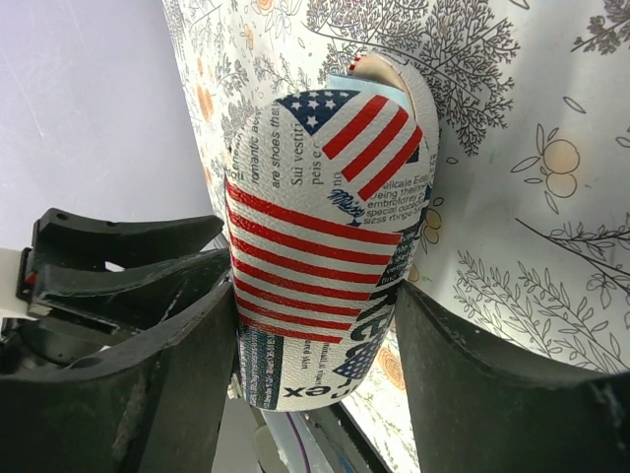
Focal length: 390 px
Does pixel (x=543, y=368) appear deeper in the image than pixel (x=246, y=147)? no
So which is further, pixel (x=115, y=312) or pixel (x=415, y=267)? pixel (x=115, y=312)
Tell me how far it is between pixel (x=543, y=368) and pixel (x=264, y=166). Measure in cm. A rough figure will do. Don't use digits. seven centimetres
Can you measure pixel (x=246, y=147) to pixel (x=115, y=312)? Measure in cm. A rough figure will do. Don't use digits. twenty centimetres
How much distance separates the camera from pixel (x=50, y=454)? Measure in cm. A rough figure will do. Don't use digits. five centimetres
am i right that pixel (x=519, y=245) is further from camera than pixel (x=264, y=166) yes
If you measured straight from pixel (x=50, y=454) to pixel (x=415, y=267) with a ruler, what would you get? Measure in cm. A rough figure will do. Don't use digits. sixteen centimetres
